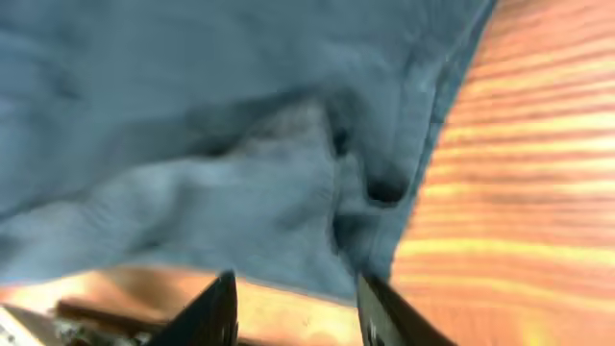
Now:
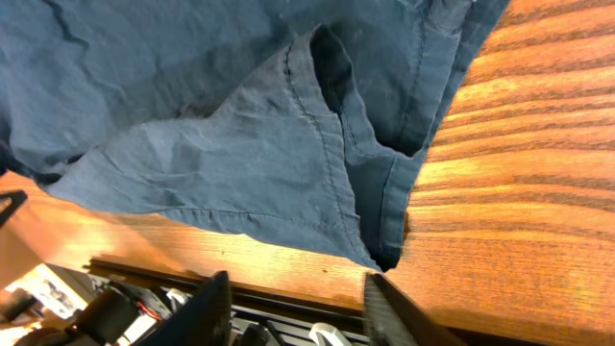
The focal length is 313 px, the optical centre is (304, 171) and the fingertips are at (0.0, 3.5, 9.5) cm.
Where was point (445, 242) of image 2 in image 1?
[418, 305]
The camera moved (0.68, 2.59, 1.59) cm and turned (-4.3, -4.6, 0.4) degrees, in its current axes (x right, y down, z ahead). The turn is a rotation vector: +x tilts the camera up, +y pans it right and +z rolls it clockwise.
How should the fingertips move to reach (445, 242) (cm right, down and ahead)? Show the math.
In image 1: (418, 305)
Lens distortion: small
Corrected for the turn = (418, 305) rotated by (4.3, 4.6, -0.4) degrees = (444, 281)
Parallax in y = 281 - 242 = 39 px
Pixels from centre = 281 - 171 = 110 px
Depth = (focal length · move down - pixels from centre · move ahead) / parallax = (313 · 2.59 - 110 · 1.59) / 39 = (810.67 - 174.9) / 39 = 635.77 / 39 = 16.3 cm
Right of the camera = (x - centre x) · depth / focal length = (445 - 304) · 16.3 / 313 = 7.3 cm
Down from the camera = (y - centre y) · depth / focal length = (242 - 171) · 16.3 / 313 = 3.7 cm
From the fingertips = (right, down, depth) - fingertips = (7.3, 3.7, 16.3) - (0.0, 3.5, 9.5) = (7.3, 0.2, 6.8) cm
Is that point where the fingertips would close? no
